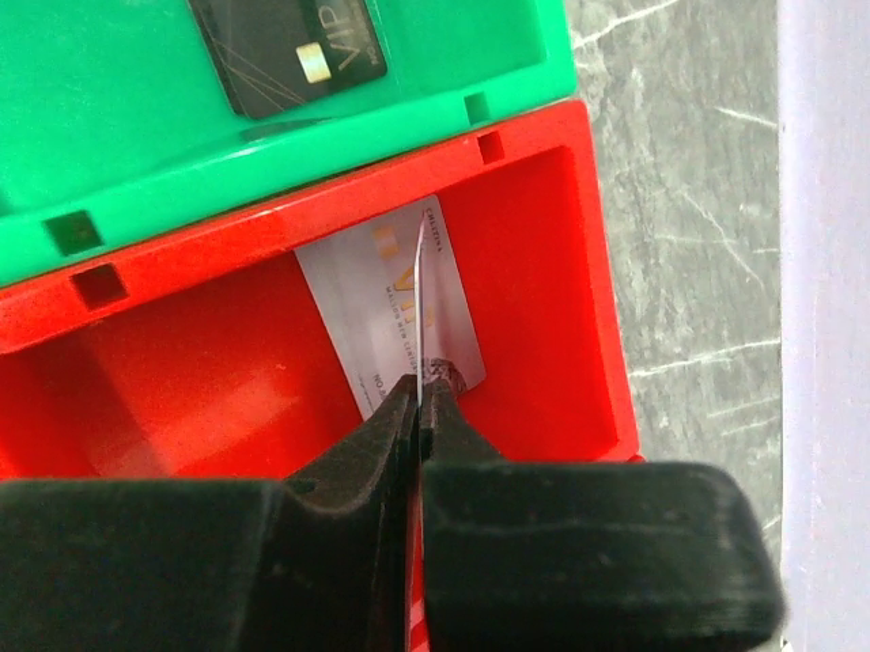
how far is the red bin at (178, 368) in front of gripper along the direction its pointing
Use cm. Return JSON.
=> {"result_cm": 1.6}
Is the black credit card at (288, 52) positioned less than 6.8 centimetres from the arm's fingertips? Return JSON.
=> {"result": false}
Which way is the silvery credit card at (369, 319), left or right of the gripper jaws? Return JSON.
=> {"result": "left"}
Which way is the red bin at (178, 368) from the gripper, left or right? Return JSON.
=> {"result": "left"}
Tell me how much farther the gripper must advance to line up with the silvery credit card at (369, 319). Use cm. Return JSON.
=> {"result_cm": 4.8}
